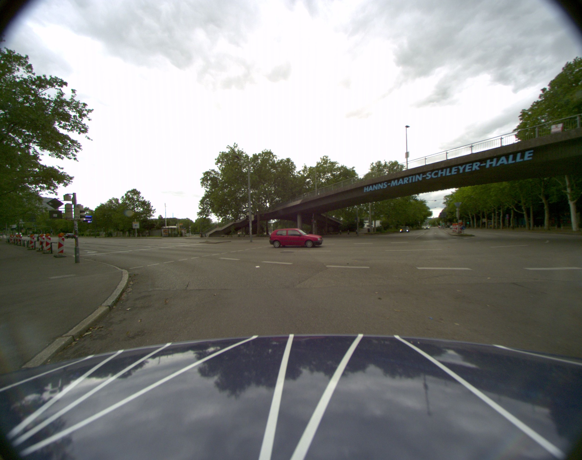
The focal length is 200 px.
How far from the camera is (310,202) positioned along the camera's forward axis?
31.2m

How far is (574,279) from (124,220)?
3112 inches

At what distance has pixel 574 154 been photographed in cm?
1250

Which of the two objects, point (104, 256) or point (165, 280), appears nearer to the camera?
point (165, 280)

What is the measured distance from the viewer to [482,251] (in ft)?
33.8

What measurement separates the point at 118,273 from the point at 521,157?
80.2ft

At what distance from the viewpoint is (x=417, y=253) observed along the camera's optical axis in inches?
399

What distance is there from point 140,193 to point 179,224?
2447 centimetres

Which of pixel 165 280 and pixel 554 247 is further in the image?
pixel 554 247

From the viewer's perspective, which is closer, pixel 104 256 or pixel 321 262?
pixel 321 262

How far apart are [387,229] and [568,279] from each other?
49073 millimetres

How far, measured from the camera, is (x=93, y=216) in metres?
70.3

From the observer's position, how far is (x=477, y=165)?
15.4m

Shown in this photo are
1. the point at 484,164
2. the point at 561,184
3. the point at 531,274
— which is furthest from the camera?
the point at 561,184

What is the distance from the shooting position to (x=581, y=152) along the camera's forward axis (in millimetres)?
12259

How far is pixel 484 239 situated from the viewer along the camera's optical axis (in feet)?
53.7

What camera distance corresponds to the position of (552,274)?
5705 mm

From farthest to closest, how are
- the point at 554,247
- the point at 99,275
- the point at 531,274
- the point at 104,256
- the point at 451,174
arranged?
the point at 451,174 > the point at 104,256 > the point at 554,247 > the point at 99,275 > the point at 531,274

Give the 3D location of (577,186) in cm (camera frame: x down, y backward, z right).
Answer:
(-642, -2865, 3996)

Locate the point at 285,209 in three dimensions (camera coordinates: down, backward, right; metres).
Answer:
(-4.09, -36.66, -1.23)

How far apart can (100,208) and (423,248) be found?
93241 mm

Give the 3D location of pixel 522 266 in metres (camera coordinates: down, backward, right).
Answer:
(1.12, -6.65, 7.50)

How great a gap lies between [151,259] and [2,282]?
216 inches
